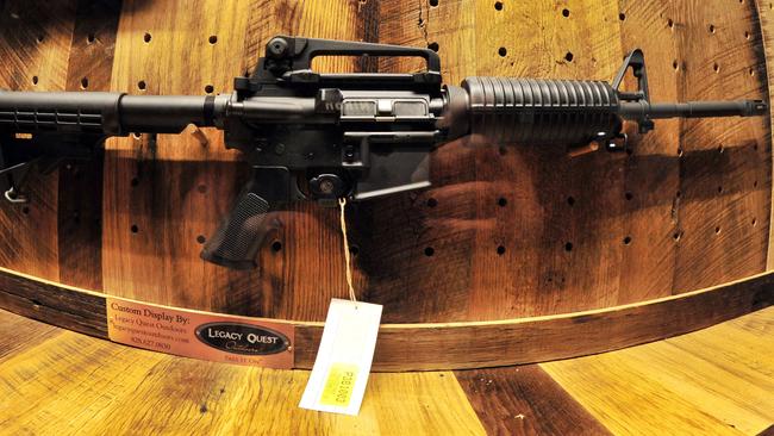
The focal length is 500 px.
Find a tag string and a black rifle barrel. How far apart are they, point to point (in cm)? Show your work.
Tag string: at (347, 250), depth ≈ 53.4 cm
Black rifle barrel: at (569, 110), depth ≈ 50.9 cm
Offset in the image plane ≈ 26.9 cm
Depth offset = 53.4 − 50.9 = 2.5 cm
Distance = √(offset in the image plane² + depth offset²) = √(26.9² + 2.5²) = 27.0 cm
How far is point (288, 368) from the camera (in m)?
0.561
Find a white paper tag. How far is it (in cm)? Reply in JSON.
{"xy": [343, 357], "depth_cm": 52.7}
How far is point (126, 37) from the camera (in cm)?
57.2
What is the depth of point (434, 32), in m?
0.552
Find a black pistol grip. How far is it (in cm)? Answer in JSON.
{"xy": [241, 232], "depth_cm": 51.5}
